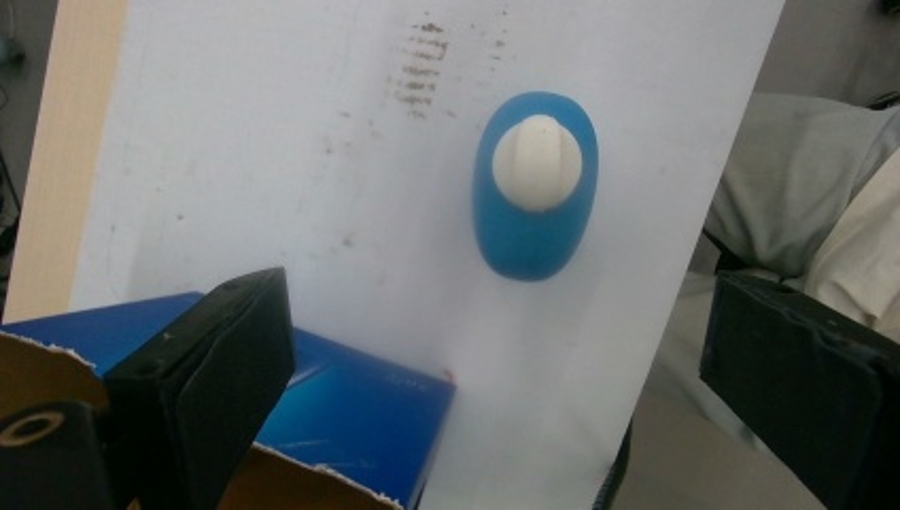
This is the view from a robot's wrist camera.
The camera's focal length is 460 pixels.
Input: How much is the width of the white cap?
Options: 1.8 in | 3.7 in | 1.3 in | 2.6 in
Output: 1.3 in
Input: What is the depth value of the box?
Options: 5.0 in | 9.5 in
Output: 9.5 in
Input: What distance separates the box near x=342, y=455 from the white cap near x=538, y=151?
Options: 13.8 in | 2.0 in | 3.8 in | 7.2 in
Output: 7.2 in
